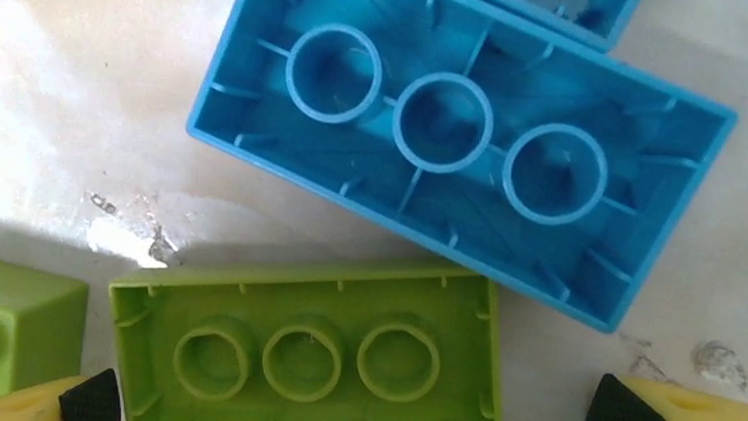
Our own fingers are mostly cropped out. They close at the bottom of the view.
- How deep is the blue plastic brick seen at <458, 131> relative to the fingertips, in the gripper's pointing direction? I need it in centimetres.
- 1.4 centimetres.
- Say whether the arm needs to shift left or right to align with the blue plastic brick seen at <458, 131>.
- Right.
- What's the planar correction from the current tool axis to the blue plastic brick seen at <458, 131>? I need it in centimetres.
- Right 1.7 centimetres; up 4.6 centimetres.
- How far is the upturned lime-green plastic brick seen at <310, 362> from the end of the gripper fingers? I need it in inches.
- 0.4 inches.
